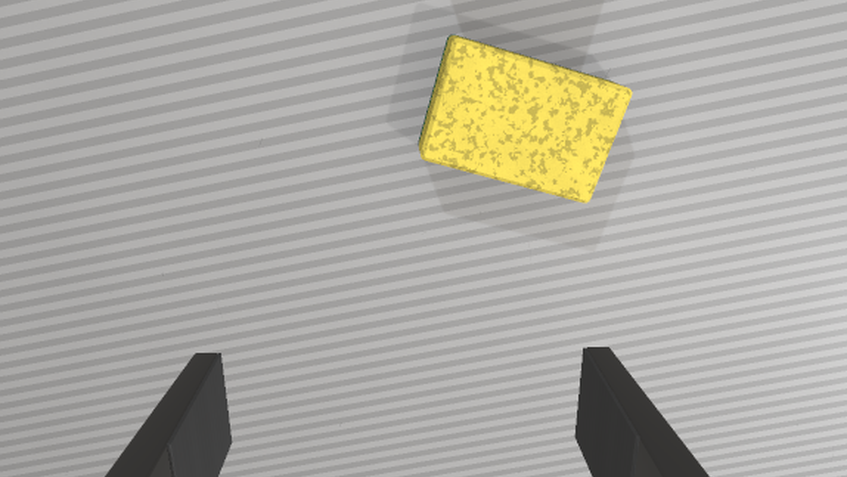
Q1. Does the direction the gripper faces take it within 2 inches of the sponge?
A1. no

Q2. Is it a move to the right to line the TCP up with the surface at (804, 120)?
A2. yes

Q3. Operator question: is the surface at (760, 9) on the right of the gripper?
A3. yes

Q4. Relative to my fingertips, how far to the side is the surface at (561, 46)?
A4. Best guess: 3.3 inches right.

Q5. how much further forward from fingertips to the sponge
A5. That'd be 8.2 inches.

